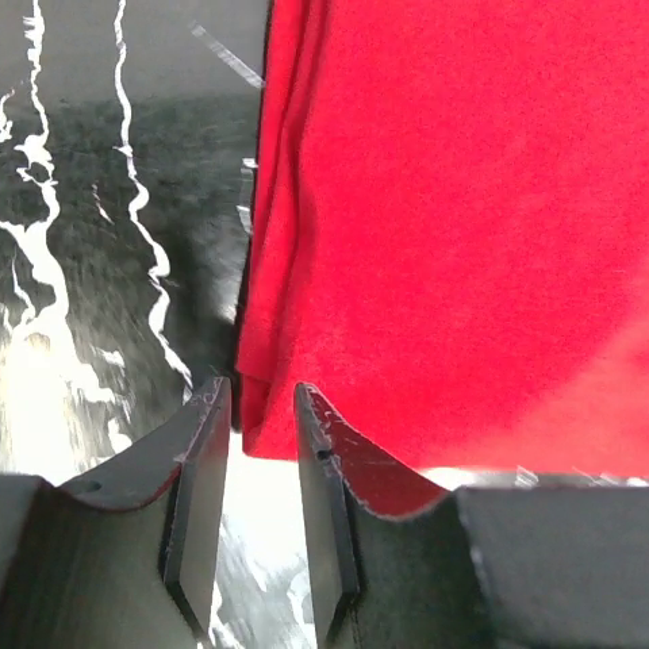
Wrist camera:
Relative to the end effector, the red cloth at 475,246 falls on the right.
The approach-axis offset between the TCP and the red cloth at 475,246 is 0.06 meters.
